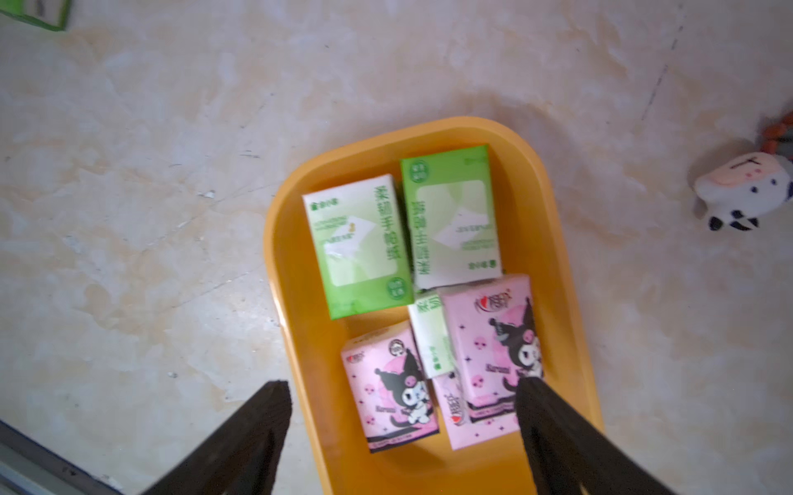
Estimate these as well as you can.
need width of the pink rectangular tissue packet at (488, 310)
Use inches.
Maybe 1.9 inches.

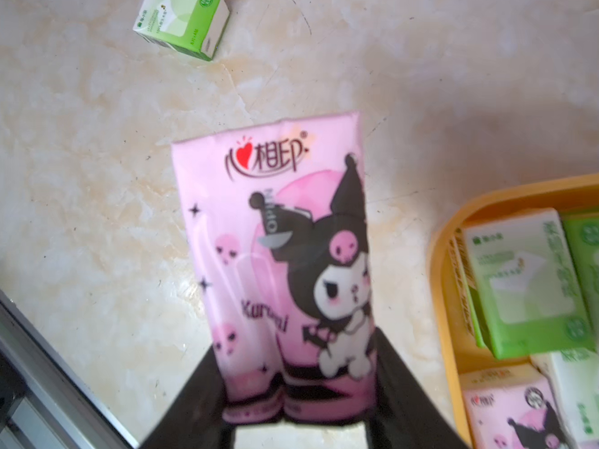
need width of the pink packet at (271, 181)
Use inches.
Maybe 1.6 inches.

